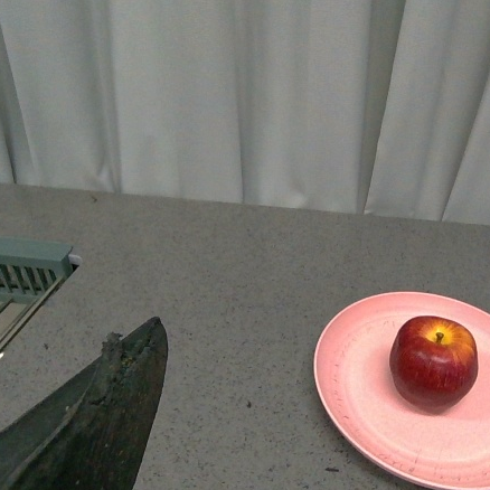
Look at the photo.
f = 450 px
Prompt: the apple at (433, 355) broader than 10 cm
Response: No.

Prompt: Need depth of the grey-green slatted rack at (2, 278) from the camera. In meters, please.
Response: About 0.623 m.

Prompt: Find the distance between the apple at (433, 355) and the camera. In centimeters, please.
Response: About 37.3 cm.

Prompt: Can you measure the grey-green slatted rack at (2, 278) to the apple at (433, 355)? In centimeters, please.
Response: About 59.2 cm.

